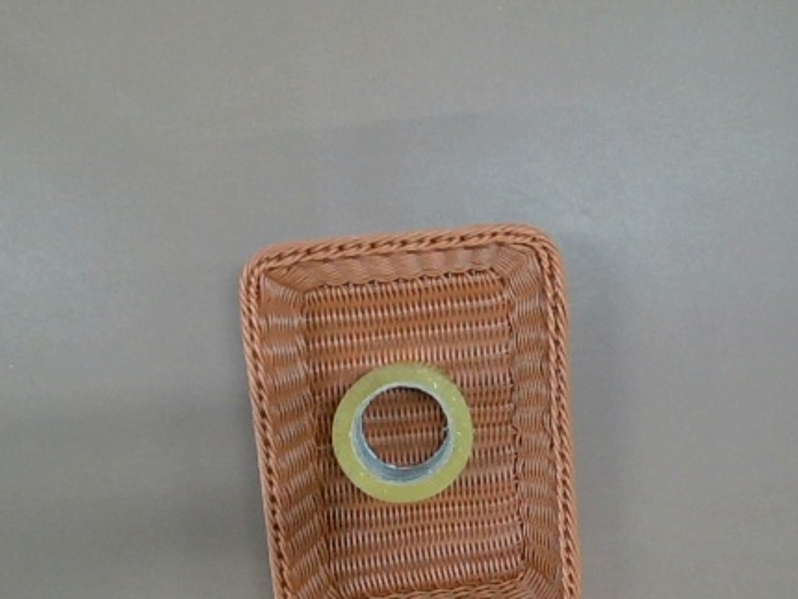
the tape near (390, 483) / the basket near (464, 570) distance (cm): 12.2
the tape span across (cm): 11.0
